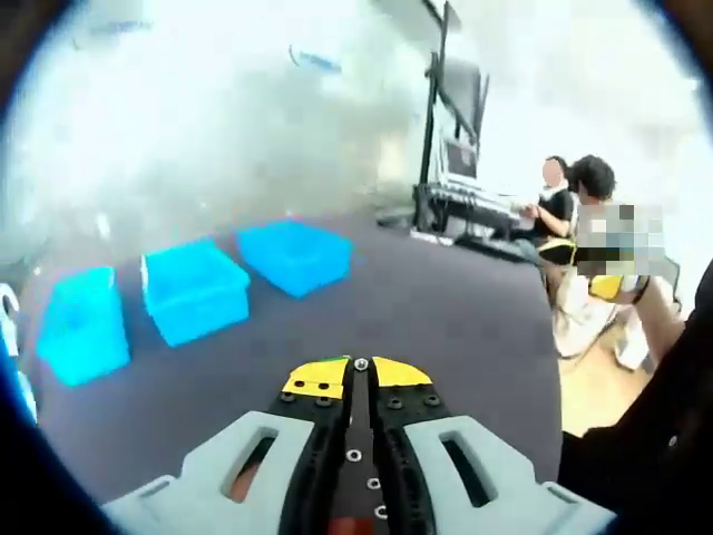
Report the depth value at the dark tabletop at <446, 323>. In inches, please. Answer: 10.9 inches.
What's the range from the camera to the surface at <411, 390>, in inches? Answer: 2.9 inches.
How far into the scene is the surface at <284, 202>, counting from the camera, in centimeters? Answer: 67.5 centimeters.
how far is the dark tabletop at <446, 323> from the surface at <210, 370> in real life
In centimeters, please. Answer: 27.0 centimeters.
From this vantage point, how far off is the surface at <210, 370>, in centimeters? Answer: 16.3 centimeters.
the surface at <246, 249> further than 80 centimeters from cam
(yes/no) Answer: No.
